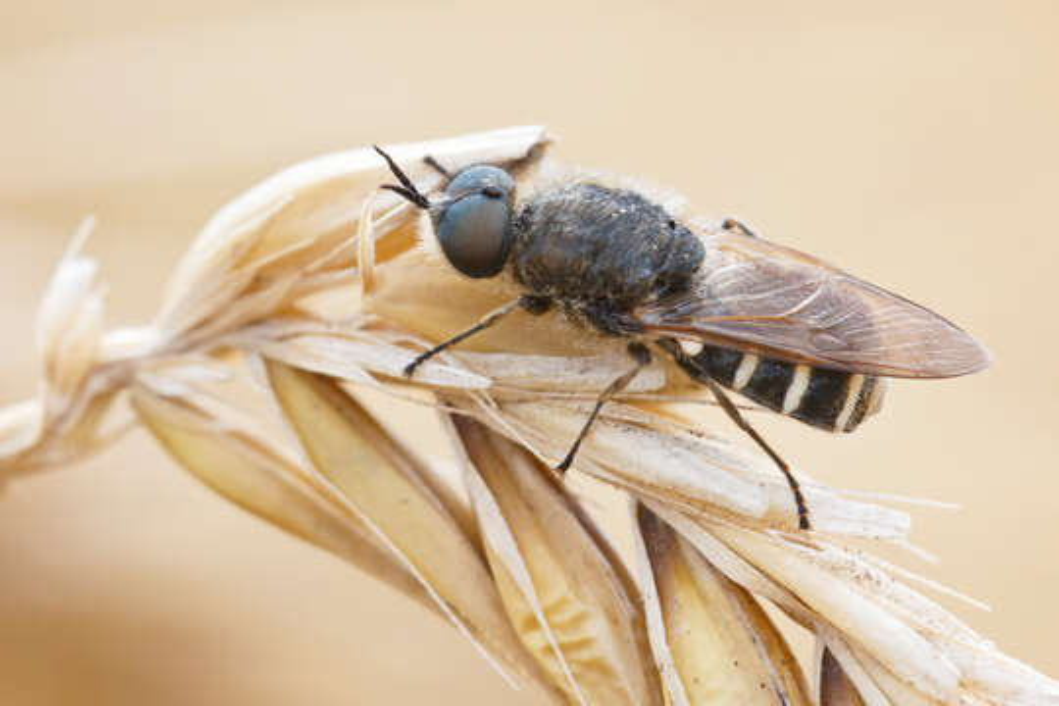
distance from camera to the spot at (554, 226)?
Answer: The spot at (554, 226) sits about 3.8 cm away.
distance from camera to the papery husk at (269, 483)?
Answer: The papery husk at (269, 483) sits about 3.8 cm away.
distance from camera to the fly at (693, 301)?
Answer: The fly at (693, 301) sits about 4.0 cm away.
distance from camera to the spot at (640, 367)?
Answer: The spot at (640, 367) sits about 3.5 cm away.
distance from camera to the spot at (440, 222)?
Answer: The spot at (440, 222) sits about 3.6 cm away.
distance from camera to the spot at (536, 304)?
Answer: The spot at (536, 304) sits about 3.7 cm away.
